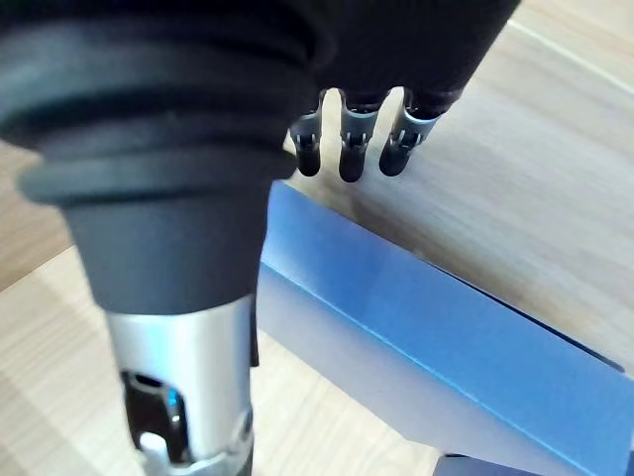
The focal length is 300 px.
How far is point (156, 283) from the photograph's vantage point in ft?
0.180

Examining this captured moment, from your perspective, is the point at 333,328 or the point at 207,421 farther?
the point at 333,328

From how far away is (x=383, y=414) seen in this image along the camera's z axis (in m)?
0.206

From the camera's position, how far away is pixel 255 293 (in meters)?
0.071

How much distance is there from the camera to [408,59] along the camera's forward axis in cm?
6.7

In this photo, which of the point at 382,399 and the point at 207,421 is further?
the point at 382,399

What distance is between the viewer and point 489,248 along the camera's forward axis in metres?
0.170

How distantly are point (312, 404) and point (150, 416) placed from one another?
24.4 cm

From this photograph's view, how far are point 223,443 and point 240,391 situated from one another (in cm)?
1.3

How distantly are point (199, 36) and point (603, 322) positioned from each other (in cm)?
22.4

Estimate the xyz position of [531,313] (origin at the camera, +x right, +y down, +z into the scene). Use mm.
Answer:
(130, 37, 173)

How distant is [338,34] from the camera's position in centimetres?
5.7

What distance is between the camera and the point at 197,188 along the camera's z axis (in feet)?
0.172

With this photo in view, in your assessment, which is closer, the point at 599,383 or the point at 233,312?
the point at 233,312

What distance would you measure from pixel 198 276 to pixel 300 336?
0.124 meters

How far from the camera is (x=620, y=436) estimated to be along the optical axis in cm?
8.3

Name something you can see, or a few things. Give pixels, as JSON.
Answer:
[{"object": "folder", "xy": [426, 317]}]

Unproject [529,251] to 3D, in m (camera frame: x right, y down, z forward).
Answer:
(0.120, 0.001, 0.162)
